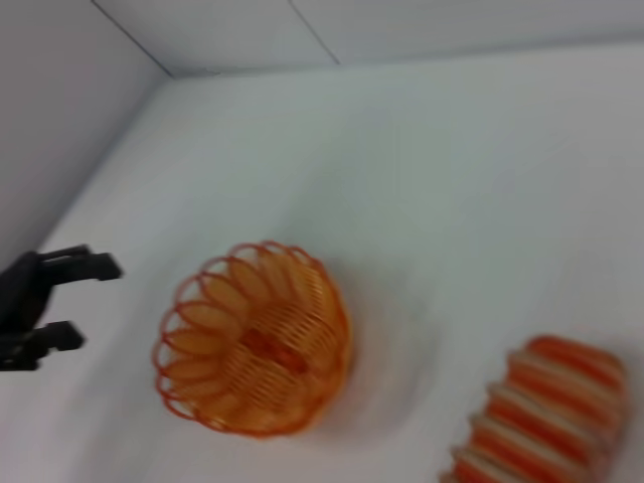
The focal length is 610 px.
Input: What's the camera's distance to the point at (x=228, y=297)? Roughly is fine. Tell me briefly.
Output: Somewhere near 471 mm.
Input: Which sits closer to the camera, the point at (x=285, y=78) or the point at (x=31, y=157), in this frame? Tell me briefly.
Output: Closer: the point at (x=285, y=78)
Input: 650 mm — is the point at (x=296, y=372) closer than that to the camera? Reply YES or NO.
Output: YES
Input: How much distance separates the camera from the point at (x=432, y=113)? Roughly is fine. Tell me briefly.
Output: I'd estimate 493 mm.
